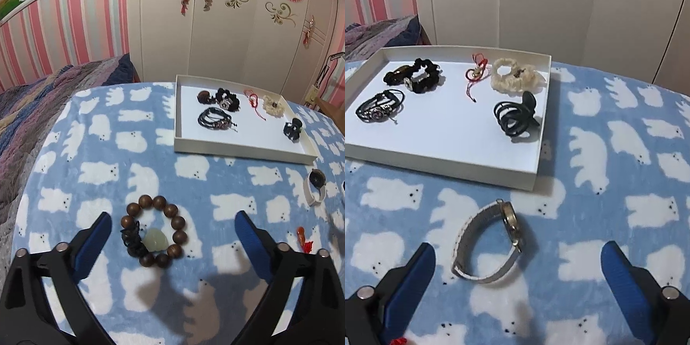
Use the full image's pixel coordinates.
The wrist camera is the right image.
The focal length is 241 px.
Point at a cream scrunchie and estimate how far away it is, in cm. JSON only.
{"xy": [516, 76], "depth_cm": 36.8}
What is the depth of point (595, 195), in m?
0.271
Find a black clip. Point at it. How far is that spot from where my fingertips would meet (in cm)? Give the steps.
Where the fingertips would meet: at (518, 244), depth ≈ 12.9 cm
Black clip: at (516, 115), depth ≈ 28.7 cm
Ahead = object depth − fingertip depth = 28.7 − 12.9 = 15.8 cm
Right of the fingertips ≈ -0.2 cm
Down from the fingertips ≈ -11.3 cm
Straight-line distance = √(ahead² + right² + down²) = √(15.8² + (-0.2)² + (-11.3)²) = 19.4 cm
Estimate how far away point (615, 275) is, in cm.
9.6
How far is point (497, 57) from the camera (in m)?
0.392
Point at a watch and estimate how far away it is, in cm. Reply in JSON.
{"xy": [490, 247], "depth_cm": 23.2}
